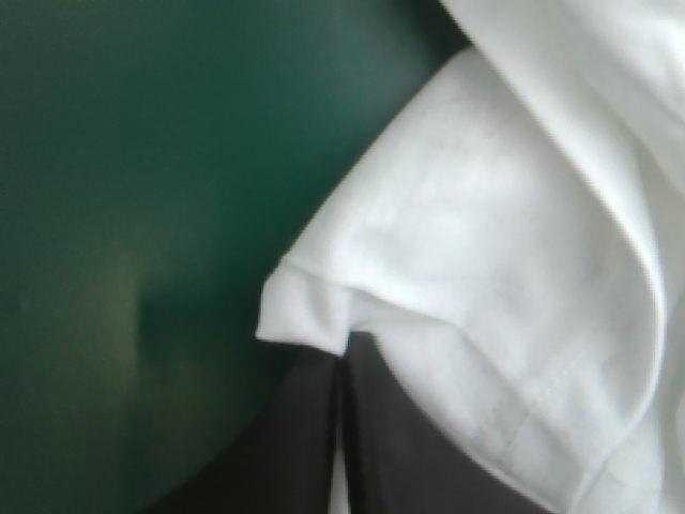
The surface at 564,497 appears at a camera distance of 115mm.
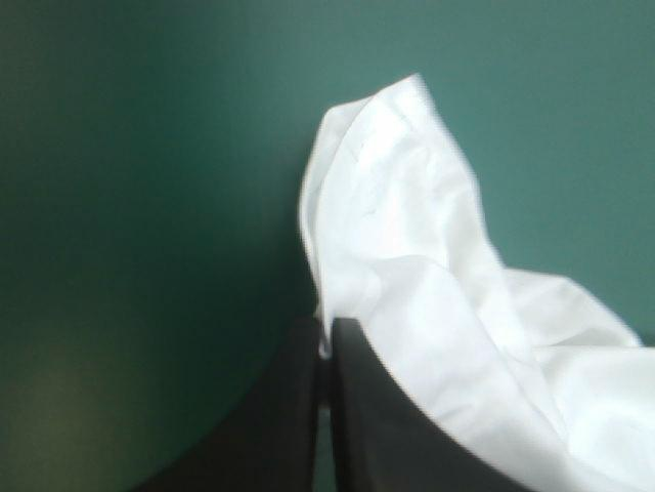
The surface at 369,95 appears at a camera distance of 242mm.
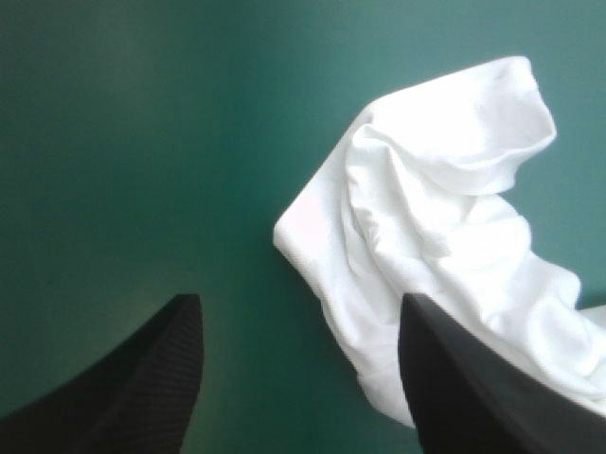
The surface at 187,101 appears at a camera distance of 243mm.
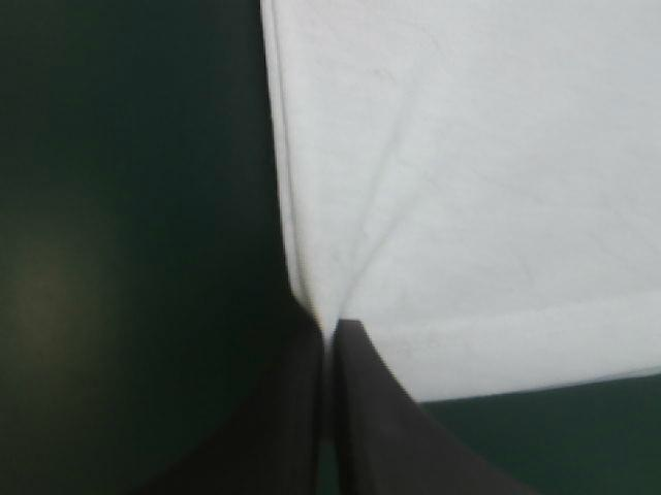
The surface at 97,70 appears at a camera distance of 176mm.
